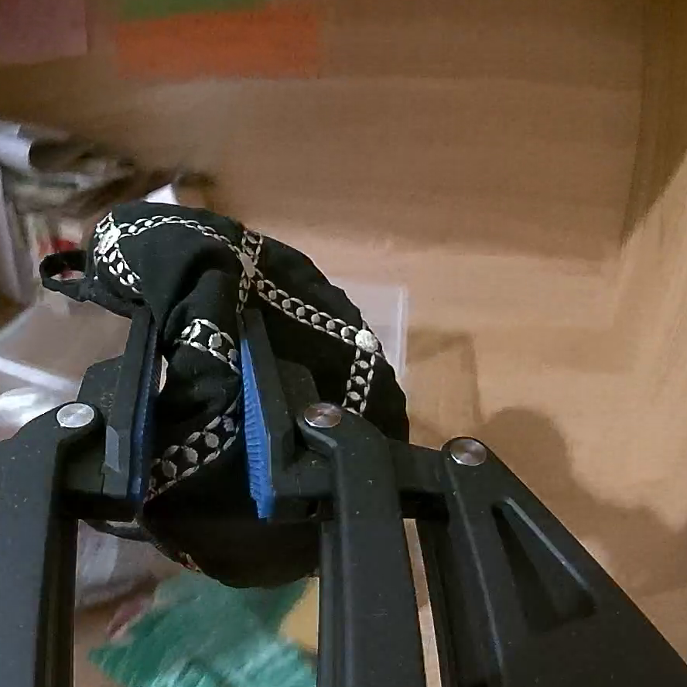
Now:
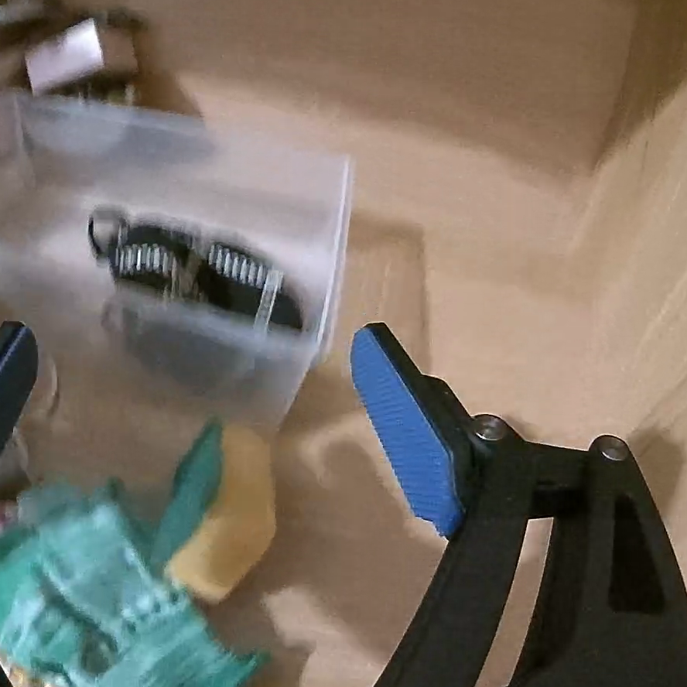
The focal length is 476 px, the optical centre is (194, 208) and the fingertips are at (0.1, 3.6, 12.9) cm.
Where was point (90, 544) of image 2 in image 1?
[217, 618]
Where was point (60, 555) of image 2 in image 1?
[195, 628]
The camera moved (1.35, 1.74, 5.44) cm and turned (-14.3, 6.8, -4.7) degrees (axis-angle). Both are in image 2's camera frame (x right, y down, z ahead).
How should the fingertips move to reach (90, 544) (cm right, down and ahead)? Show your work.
Same point in image 1: (217, 618)
Lens distortion: too large to triangulate
Estimated depth ≈ 13.0 cm
Right of the camera ≈ -3.6 cm
Down from the camera ≈ 11.5 cm
From the fingertips = (right, down, depth) − fingertips = (-3.6, 11.5, 13.0) − (0.1, 3.6, 12.9) = (-3.7, 7.9, 0.1) cm
Would the fingertips close on that exact spot? no
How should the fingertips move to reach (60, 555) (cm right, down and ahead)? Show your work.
Same point in image 1: (195, 628)
Lens distortion: too large to triangulate
Estimated depth ≈ 12.5 cm
Right of the camera ≈ -4.5 cm
Down from the camera ≈ 11.8 cm
From the fingertips = (right, down, depth) − fingertips = (-4.5, 11.8, 12.5) − (0.1, 3.6, 12.9) = (-4.6, 8.2, -0.4) cm
Would the fingertips close on that exact spot? no
